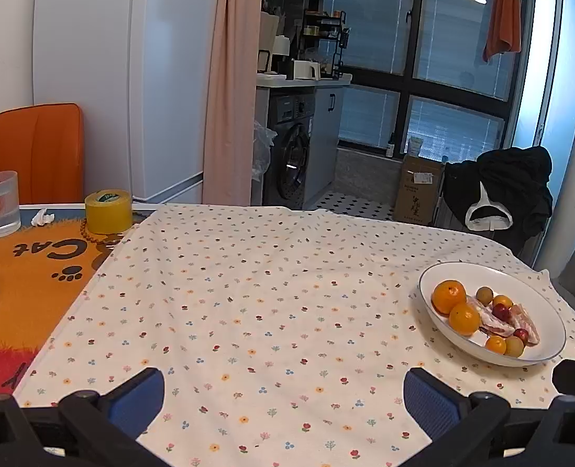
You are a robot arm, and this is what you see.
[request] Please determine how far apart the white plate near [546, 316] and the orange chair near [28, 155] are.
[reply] 1.347 m
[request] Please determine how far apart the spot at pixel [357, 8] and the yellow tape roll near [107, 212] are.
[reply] 2.858 m
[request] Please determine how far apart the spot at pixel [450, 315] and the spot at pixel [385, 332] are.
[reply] 0.082 m
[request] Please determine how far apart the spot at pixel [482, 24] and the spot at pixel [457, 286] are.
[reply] 2.750 m
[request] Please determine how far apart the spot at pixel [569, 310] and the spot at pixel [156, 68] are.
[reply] 1.135 m
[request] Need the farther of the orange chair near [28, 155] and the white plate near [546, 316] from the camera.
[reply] The orange chair
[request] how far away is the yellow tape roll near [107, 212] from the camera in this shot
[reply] 0.569 m
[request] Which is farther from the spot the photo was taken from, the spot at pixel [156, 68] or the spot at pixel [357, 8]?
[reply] The spot at pixel [357, 8]
